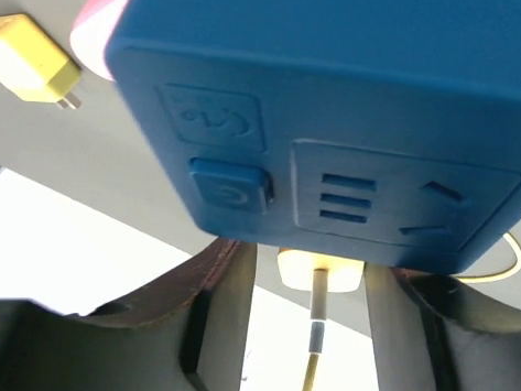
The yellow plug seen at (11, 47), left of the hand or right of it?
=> left
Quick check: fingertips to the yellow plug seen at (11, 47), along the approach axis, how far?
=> 0.115 m
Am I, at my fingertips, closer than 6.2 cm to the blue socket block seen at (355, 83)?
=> no
